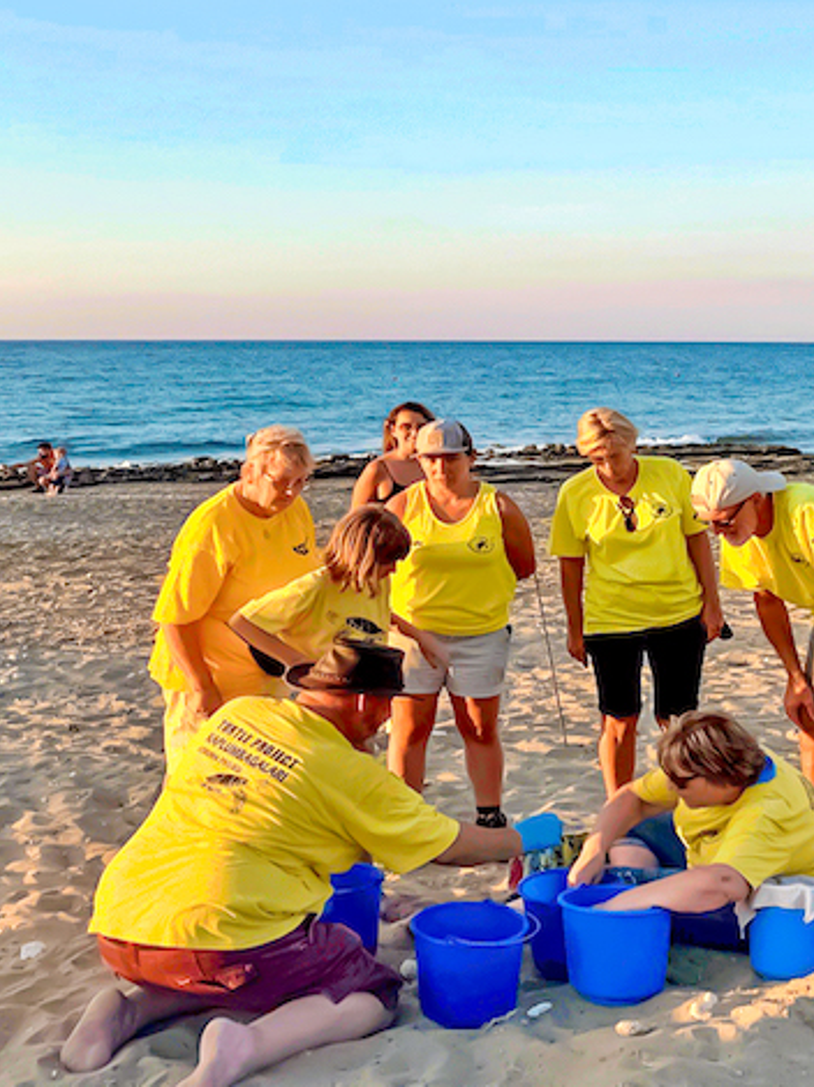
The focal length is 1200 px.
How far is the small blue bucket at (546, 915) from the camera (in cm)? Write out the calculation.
Opposite edges: (549, 869), (549, 981)
True span ≈ 34.3 cm
Apparent span = 981 - 869 = 112 px
Depth = focal length * true span / apparent span = 1200 * 34.3 / 112 = 367.5 cm
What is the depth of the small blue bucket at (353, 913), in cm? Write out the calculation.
Opposite edges: (375, 866), (366, 949)
True span ≈ 26.8 cm
Apparent span = sqrt((375 - 366)^2 + (949 - 866)^2) = 83 px
Depth = focal length * true span / apparent span = 1200 * 26.8 / 83 = 387.5 cm
